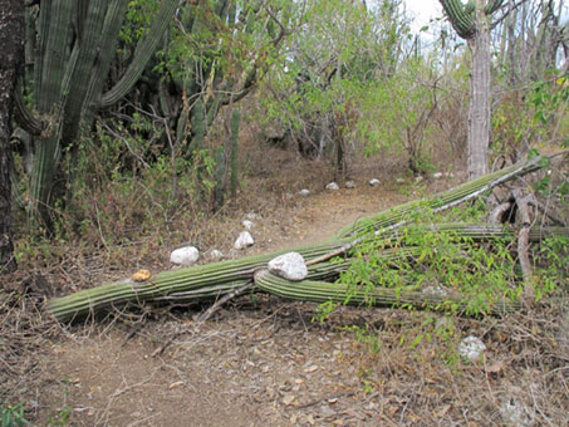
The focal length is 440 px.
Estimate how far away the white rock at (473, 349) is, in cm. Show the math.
Endpoints: (460, 340), (482, 355)
Real span: about 14.3 cm
Span in the image = sqrt((482 - 460)^2 + (355 - 340)^2) = 27 px
Distance = focal length * real span / span in the image = 440 * 14.3 / 27 = 233.0 cm
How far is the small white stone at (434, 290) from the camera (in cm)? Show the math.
Endpoints: (422, 289), (447, 292)
Real span: about 15.7 cm
Span in the image = sqrt((447 - 422)^2 + (292 - 289)^2) = 25 px
Distance = focal length * real span / span in the image = 440 * 15.7 / 25 = 276.3 cm
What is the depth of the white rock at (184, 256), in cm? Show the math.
Endpoints: (169, 257), (199, 254)
Real span: about 26.4 cm
Span in the image = sqrt((199 - 169)^2 + (257 - 254)^2) = 30 px
Distance = focal length * real span / span in the image = 440 * 26.4 / 30 = 387.2 cm
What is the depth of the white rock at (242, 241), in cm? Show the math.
Endpoints: (234, 242), (254, 242)
Real span: about 19.8 cm
Span in the image = 254 - 234 = 20 px
Distance = focal length * real span / span in the image = 440 * 19.8 / 20 = 435.6 cm
